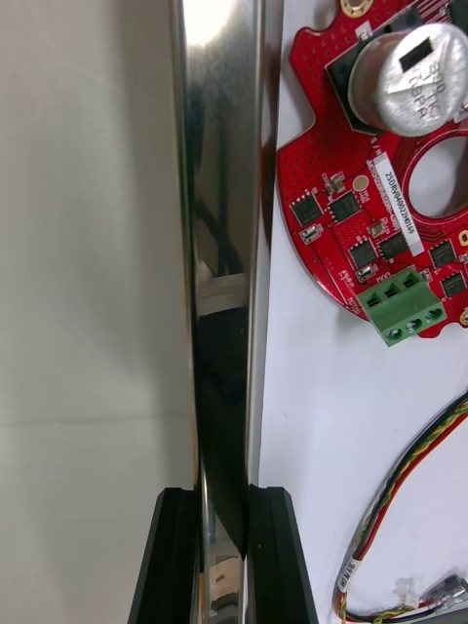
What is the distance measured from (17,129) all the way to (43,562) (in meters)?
0.156

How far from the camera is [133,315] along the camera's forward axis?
10.8 centimetres

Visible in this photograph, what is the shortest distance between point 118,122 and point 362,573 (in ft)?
0.762

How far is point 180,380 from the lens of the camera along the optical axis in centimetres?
12.2

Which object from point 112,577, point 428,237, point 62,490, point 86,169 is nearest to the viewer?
point 86,169

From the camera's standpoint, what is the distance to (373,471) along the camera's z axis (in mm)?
163

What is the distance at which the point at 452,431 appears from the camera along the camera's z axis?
157mm

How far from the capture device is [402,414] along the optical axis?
0.148 m

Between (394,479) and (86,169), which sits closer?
(86,169)

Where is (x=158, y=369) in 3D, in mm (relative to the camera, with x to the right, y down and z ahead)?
(-21, 18, 118)

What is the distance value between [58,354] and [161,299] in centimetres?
3.3

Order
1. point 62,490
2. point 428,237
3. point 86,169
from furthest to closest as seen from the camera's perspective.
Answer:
point 62,490 > point 428,237 > point 86,169

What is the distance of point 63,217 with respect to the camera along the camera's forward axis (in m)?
0.093

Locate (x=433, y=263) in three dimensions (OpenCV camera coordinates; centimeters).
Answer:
(6.4, -1.5, 11.8)

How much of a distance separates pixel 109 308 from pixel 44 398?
3.6 centimetres

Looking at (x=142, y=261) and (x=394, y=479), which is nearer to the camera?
(x=142, y=261)

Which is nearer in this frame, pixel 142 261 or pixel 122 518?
pixel 142 261

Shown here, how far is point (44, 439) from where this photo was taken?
0.401ft

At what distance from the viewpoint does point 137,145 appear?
89mm

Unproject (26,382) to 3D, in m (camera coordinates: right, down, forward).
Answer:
(-0.058, 0.021, 0.111)

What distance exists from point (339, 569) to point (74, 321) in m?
0.187

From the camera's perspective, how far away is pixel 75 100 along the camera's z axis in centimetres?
8.3
